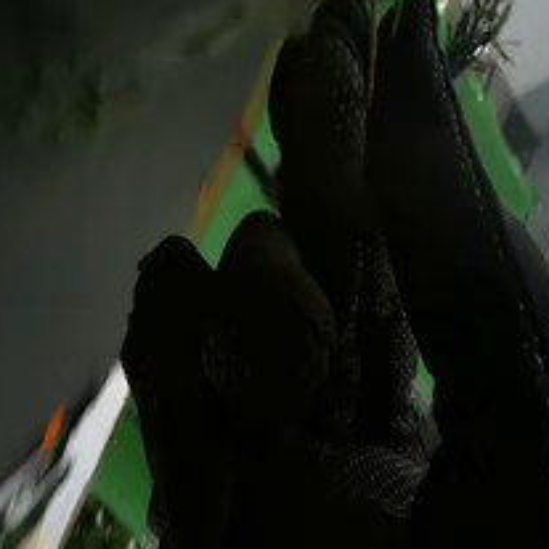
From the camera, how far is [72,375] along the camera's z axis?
0.231 meters

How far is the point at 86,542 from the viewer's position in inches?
100.86

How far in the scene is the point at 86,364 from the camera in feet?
0.803

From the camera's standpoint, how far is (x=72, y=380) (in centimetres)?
23.5

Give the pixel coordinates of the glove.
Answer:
[433, 173]
